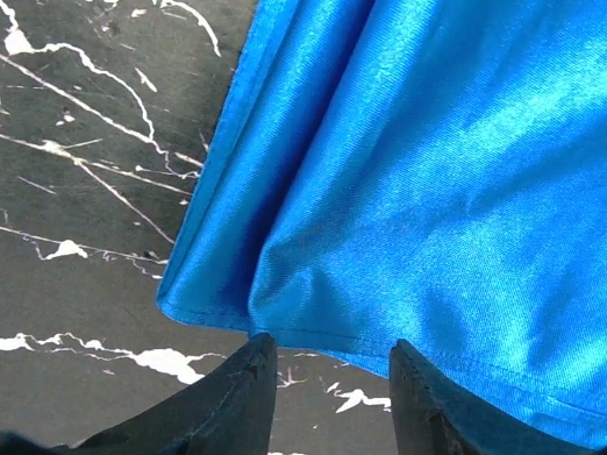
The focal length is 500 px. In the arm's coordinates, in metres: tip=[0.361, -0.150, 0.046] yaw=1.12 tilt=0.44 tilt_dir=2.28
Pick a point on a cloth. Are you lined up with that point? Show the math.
Cloth: at (520, 183)
Where the gripper would land: (320, 312)
Gap right in the picture ≈ 0.068 m
Gap up in the picture ≈ 0.038 m
Picture right, in the arm's axes = (cos(yaw), sin(yaw)) = (cos(1.12), sin(1.12)) = (0.436, 0.900)
Picture up, in the arm's axes = (-sin(yaw), cos(yaw)) = (-0.900, 0.436)
Move = gap right × picture right + gap up × picture up = 0.068 × (0.436, 0.900) + 0.038 × (-0.900, 0.436) = (-0.005, 0.078) m
Target = tip + move = (0.361, -0.150) + (-0.005, 0.078) = (0.356, -0.072) m
Distance to move = √((-0.005)² + 0.078²) = 0.078 m
Lined up (within 0.02 m)? 0.078 ≥ 0.02, so no
